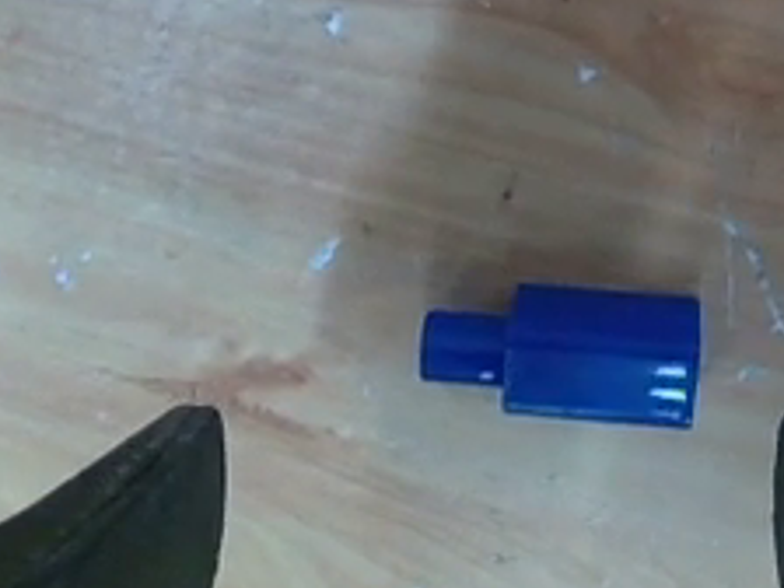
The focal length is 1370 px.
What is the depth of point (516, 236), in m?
0.166
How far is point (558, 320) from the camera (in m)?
0.161
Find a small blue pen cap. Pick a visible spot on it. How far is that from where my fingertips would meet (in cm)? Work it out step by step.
Where the fingertips would meet: at (449, 441), depth ~ 14.9 cm
Small blue pen cap: at (575, 355), depth ~ 15.9 cm
Forward = object depth - fingertip depth = 15.9 - 14.9 = 1.0 cm
Right of the fingertips ~ 1.4 cm
Down from the fingertips ~ -0.9 cm
Distance = sqrt(forward**2 + right**2 + down**2) = sqrt(1.0**2 + 1.4**2 + (-0.9)**2) = 1.9 cm
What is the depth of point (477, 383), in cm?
16.5
